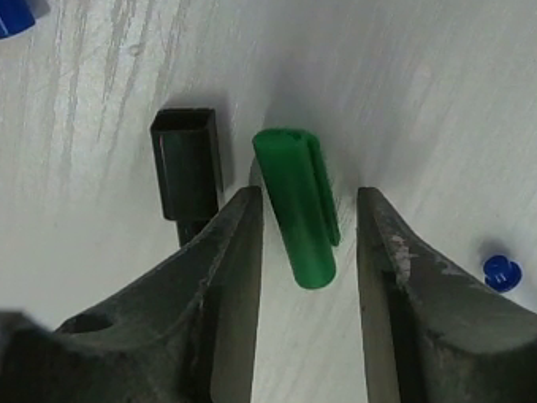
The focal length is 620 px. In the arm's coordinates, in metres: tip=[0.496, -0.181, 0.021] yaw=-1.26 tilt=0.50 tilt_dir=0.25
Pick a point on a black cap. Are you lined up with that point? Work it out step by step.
Black cap: at (189, 161)
Spot straight below the gripper: (307, 200)
Gap right in the image ~ -0.026 m
Gap up in the image ~ 0.015 m
Image right, in the arm's axes = (cos(yaw), sin(yaw)) = (cos(-1.26), sin(-1.26)) = (0.306, -0.952)
Image up, in the arm's axes = (-sin(yaw), cos(yaw)) = (0.952, 0.306)
Move = gap right * image right + gap up * image up = -0.026 * (0.306, -0.952) + 0.015 * (0.952, 0.306) = (0.006, 0.029) m
New position = tip + move = (0.496, -0.181) + (0.006, 0.029) = (0.502, -0.152) m
Length of the move = sqrt(0.006**2 + 0.029**2) = 0.030 m
Lined up (within 0.02 m)? 0.030 >= 0.02, so no
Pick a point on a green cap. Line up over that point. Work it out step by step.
Green cap: at (295, 202)
Spot straight below the gripper: (307, 200)
Gap right in the image ~ -0.002 m
Gap up in the image ~ 0.003 m
Image right, in the arm's axes = (cos(yaw), sin(yaw)) = (cos(-1.26), sin(-1.26)) = (0.306, -0.952)
Image up, in the arm's axes = (-sin(yaw), cos(yaw)) = (0.952, 0.306)
Move = gap right * image right + gap up * image up = -0.002 * (0.306, -0.952) + 0.003 * (0.952, 0.306) = (0.002, 0.003) m
New position = tip + move = (0.496, -0.181) + (0.002, 0.003) = (0.498, -0.178) m
Length of the move = sqrt(0.002**2 + 0.003**2) = 0.004 m
Lined up before moving (within 0.02 m)? 0.004 < 0.02, so yes
